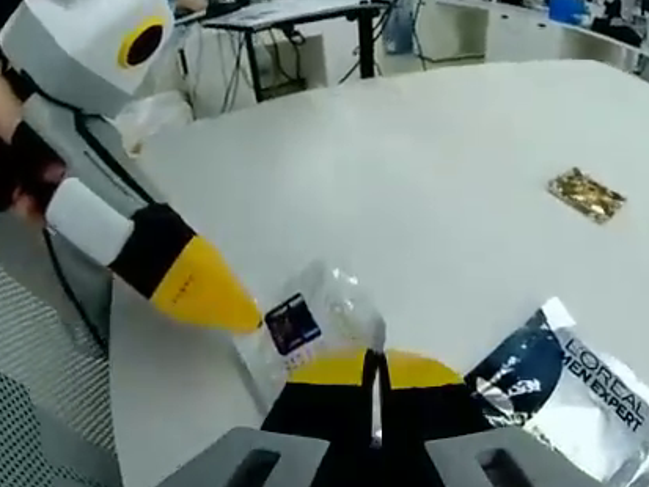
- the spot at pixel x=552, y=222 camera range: 20.4 cm
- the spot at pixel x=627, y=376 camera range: 10.9 cm
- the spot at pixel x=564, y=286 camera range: 16.4 cm
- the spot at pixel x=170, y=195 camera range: 29.7 cm
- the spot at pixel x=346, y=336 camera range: 13.5 cm
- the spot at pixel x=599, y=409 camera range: 10.2 cm
